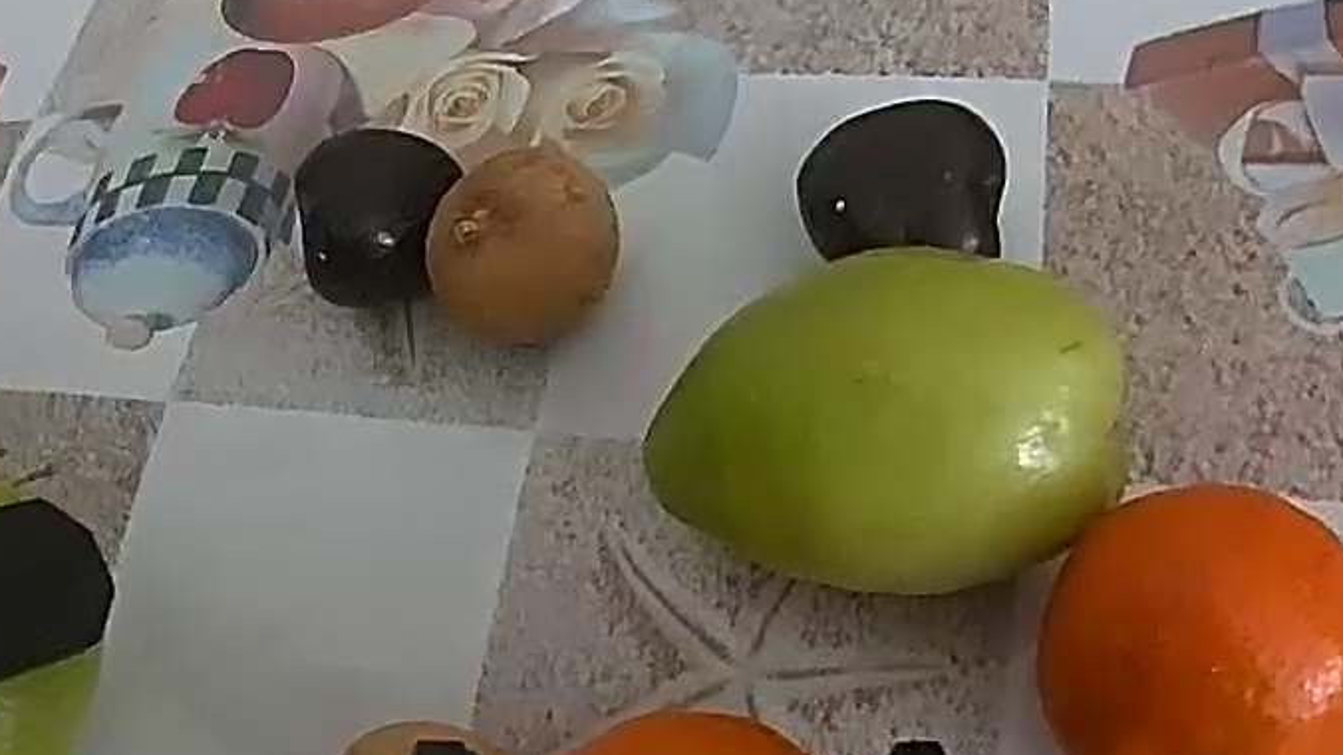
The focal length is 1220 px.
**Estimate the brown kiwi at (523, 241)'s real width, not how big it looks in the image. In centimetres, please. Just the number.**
2.7

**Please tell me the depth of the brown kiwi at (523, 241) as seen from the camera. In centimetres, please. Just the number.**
15.4

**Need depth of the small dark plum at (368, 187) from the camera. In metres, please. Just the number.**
0.166

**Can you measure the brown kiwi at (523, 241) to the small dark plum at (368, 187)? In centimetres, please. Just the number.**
2.9

